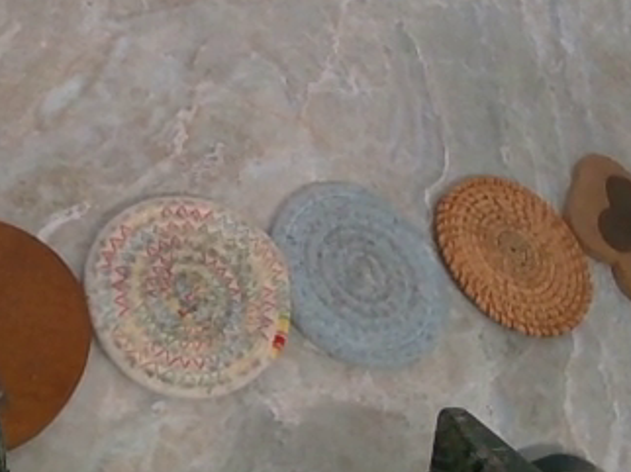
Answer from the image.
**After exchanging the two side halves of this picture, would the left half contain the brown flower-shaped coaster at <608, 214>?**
Yes

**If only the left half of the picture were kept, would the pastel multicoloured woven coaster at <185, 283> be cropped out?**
No

